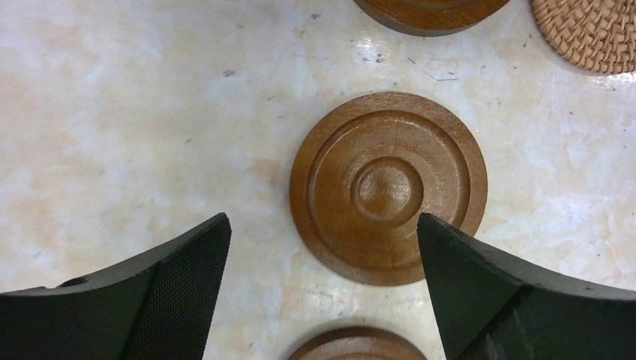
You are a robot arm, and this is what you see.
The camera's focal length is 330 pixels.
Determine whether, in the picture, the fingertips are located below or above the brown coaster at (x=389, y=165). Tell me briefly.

In the picture, the fingertips are below the brown coaster at (x=389, y=165).

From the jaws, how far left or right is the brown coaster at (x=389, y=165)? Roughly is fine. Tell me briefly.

Close to 37 millimeters to the right.

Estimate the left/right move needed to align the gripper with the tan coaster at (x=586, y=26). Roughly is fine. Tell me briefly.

Roughly 141 millimeters to the right for the tan coaster at (x=586, y=26).

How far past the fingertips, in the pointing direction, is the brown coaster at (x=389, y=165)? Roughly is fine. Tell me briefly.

About 41 millimeters.

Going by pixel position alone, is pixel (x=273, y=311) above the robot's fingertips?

No.

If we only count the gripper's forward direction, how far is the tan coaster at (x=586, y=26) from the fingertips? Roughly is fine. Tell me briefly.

Estimated 93 millimeters.

